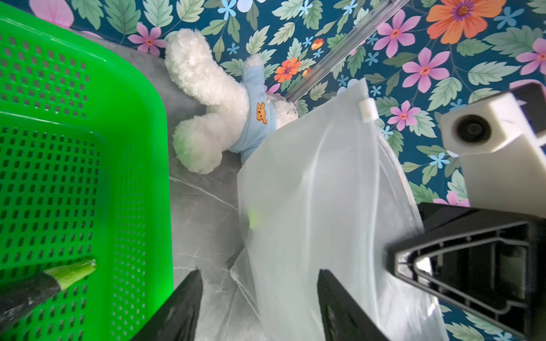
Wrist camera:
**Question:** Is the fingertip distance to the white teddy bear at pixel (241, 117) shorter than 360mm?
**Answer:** yes

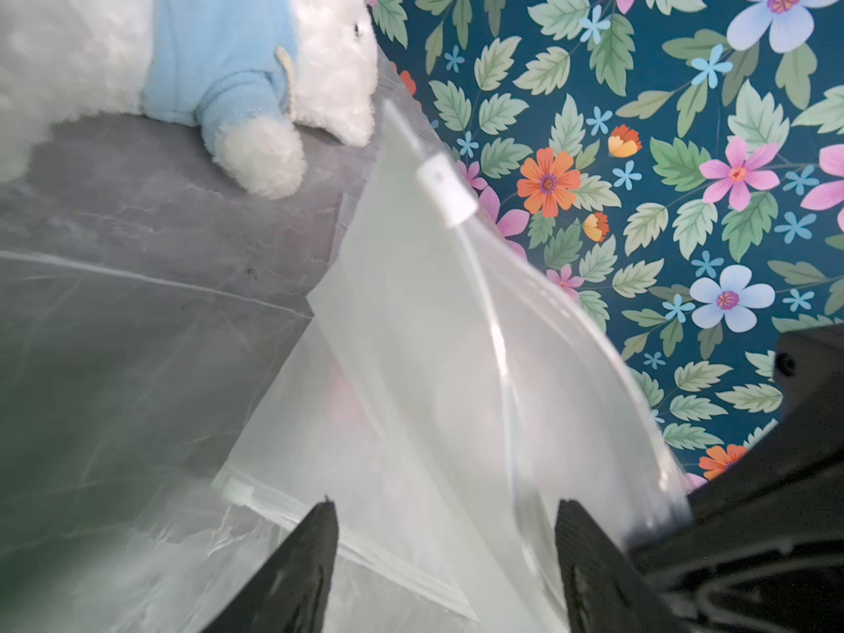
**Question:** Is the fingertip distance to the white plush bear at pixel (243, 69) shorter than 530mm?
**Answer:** yes

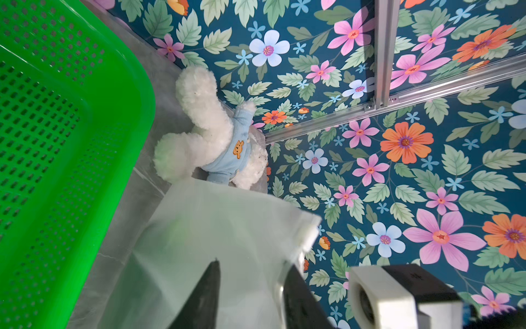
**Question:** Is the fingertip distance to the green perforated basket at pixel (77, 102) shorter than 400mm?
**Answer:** yes

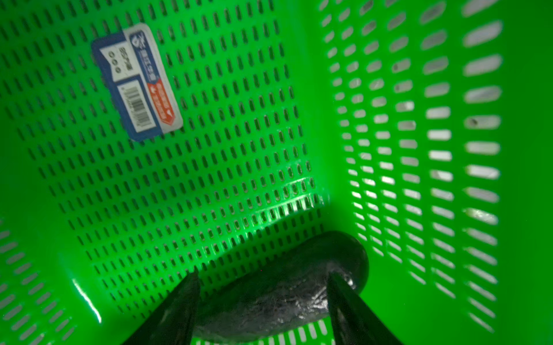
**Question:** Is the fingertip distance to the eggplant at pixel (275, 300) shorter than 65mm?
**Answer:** yes

